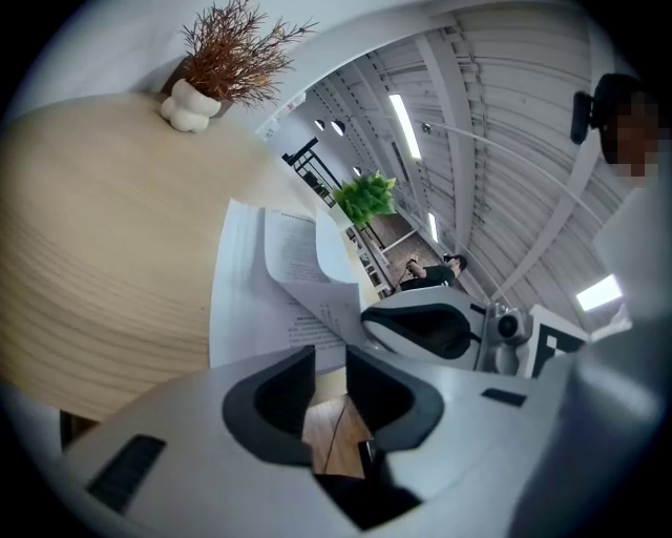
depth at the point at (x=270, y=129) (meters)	1.4
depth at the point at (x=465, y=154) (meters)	1.6
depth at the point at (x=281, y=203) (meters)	0.4
